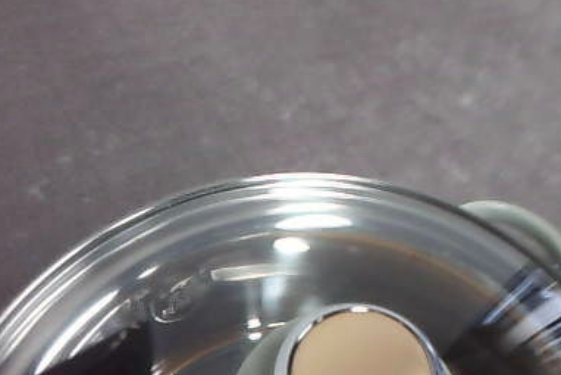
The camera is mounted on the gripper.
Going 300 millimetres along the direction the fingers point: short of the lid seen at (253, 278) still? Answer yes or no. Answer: No
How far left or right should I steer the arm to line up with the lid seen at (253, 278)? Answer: 54 millimetres left
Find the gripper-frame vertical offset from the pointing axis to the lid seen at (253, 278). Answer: 57 millimetres down
